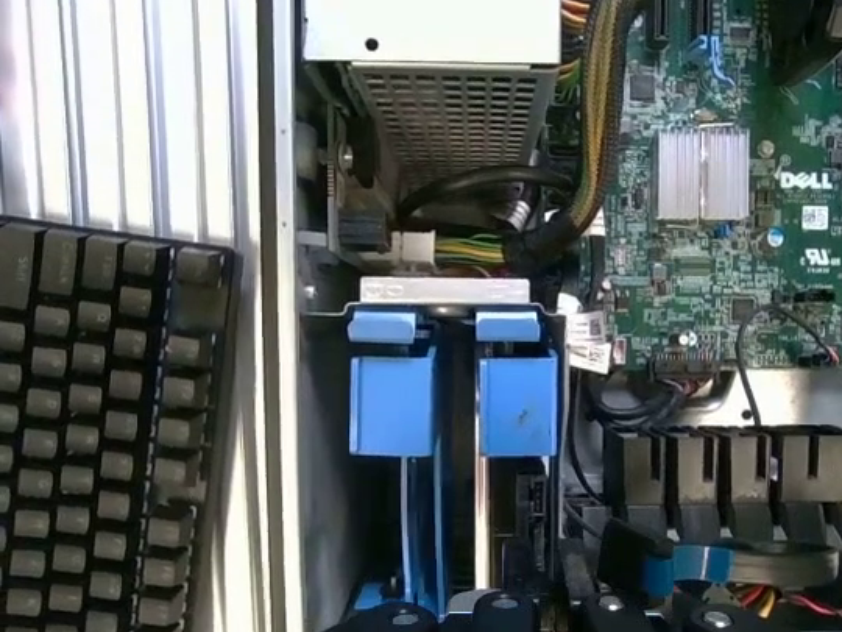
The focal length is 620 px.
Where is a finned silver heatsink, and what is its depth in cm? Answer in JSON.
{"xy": [702, 163], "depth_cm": 29.2}
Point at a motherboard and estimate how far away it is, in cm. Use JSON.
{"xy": [736, 206], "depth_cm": 29.3}
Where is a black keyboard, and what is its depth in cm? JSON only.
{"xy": [116, 322], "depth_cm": 28.3}
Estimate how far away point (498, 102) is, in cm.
17.2
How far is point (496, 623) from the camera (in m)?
0.104
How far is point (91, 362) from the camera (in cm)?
28.2
